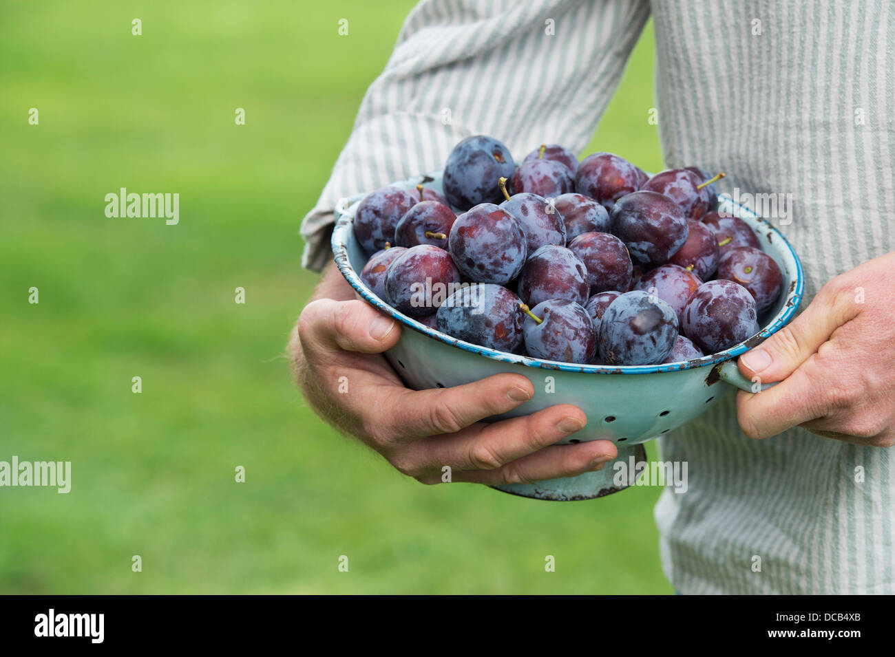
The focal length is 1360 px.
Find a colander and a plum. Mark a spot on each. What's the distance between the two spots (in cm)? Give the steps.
Colander: at (569, 384), depth ≈ 68.5 cm
Plum: at (483, 316), depth ≈ 69.0 cm
Difference in the image plane ≈ 5.4 cm
Depth difference = 69.0 - 68.5 = 0.5 cm
Total distance = √(difference in the image plane² + depth difference²) = √(5.4² + 0.5²) = 5.4 cm
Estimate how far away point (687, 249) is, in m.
0.762
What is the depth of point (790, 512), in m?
0.876
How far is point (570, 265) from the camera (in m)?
0.709
